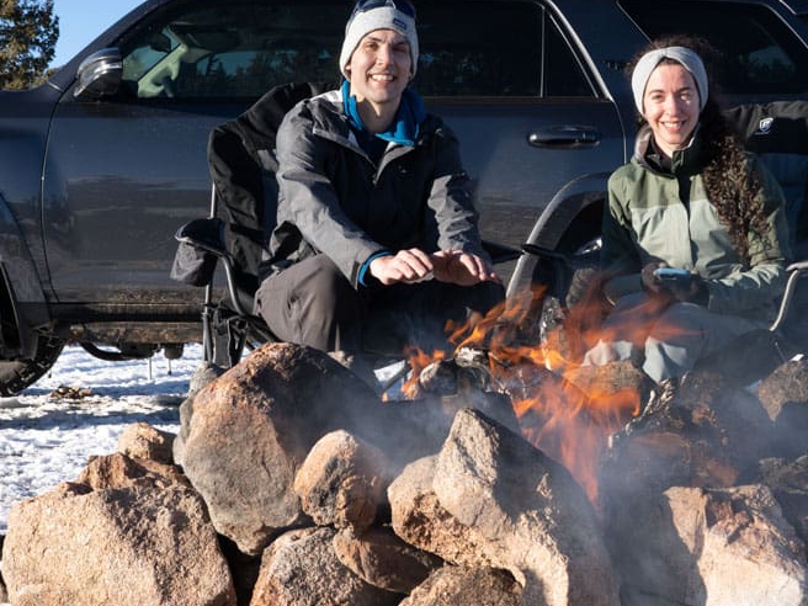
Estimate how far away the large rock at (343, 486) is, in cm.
245.1
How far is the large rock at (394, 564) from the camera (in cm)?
243.8
